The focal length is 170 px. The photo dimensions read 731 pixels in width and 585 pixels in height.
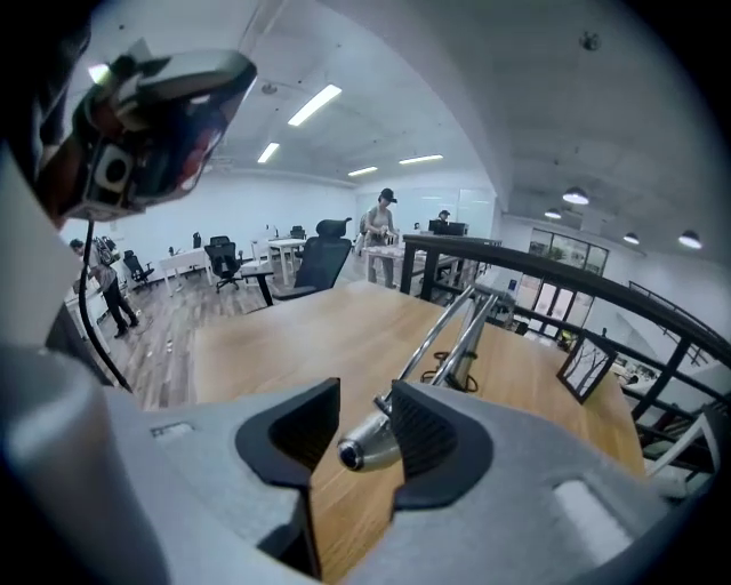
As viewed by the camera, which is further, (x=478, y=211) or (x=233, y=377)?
(x=478, y=211)

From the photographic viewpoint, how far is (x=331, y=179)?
5.117 metres

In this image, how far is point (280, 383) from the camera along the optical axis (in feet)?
1.042

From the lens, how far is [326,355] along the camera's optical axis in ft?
1.335

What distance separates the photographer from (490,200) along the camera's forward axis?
11.696 ft

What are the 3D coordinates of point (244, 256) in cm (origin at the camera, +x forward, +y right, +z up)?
(436.3, -355.7, 104.8)

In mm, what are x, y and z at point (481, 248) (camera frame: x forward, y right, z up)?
(656, 493, 190)

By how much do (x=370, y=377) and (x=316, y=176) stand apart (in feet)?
20.068

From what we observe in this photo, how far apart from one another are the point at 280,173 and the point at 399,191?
3613 mm

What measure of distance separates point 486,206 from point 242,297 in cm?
585.6

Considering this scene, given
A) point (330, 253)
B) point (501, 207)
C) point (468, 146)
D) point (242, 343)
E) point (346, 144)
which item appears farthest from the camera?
point (501, 207)

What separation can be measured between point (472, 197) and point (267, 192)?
5655 mm

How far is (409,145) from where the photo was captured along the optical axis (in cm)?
379.5

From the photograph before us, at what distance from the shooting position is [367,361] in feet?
1.296

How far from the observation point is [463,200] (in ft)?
13.048

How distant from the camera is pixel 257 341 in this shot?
433 mm

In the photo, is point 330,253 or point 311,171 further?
point 311,171
